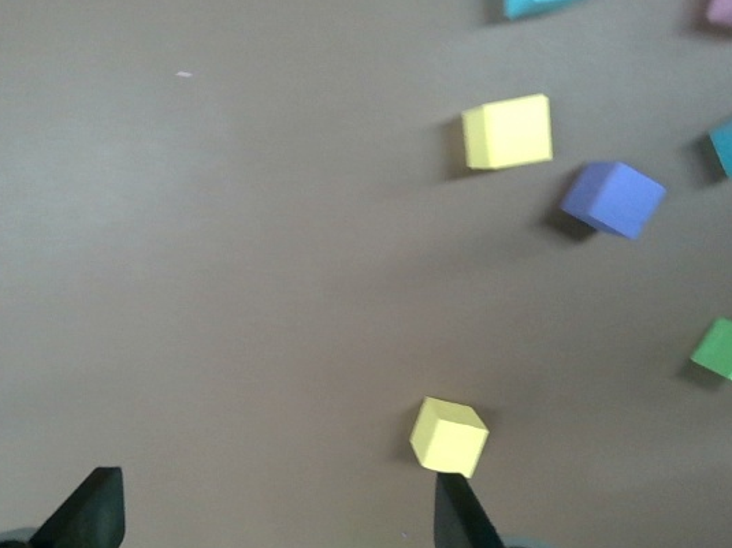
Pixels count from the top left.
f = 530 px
From the camera's view, to reach the matte yellow foam cube near column 450, row 435, which way must the green block near column 721, row 353 travel horizontally?
left
With the gripper camera view in mind, would the matte yellow foam cube near column 450, row 435 be wider than 110 mm? Yes or no?
no
The matte yellow foam cube near column 450, row 435 is the target. Which way does the purple block near column 612, row 196 have to move in the image to reach it, right or left?
left
From what you can see, is the purple block near column 612, row 196 too wide to fit between fingers opened to 30 mm? Yes or no?
yes
